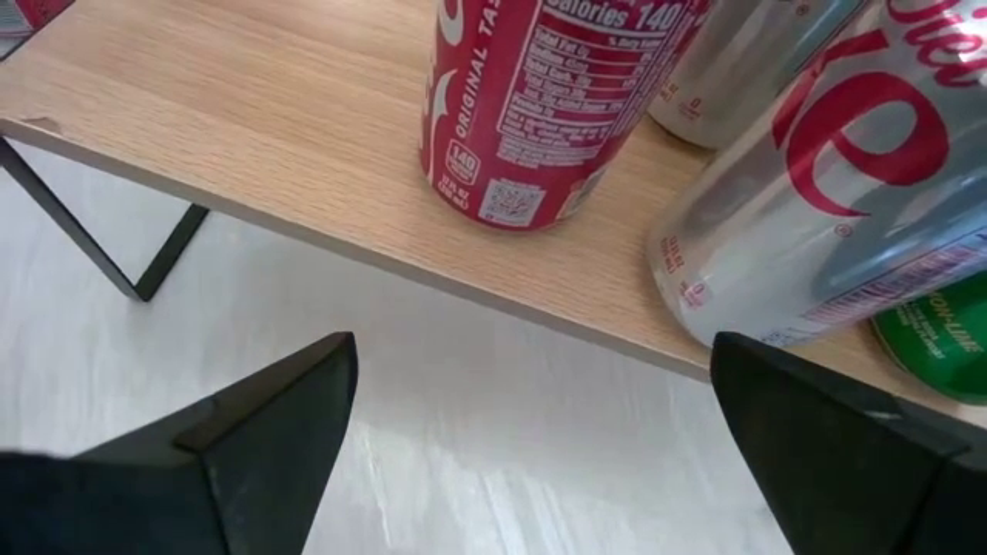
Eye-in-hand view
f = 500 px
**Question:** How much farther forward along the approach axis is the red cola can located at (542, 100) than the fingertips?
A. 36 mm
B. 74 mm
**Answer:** A

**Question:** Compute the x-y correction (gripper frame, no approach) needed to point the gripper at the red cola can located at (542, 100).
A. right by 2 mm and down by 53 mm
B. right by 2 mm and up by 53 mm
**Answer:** B

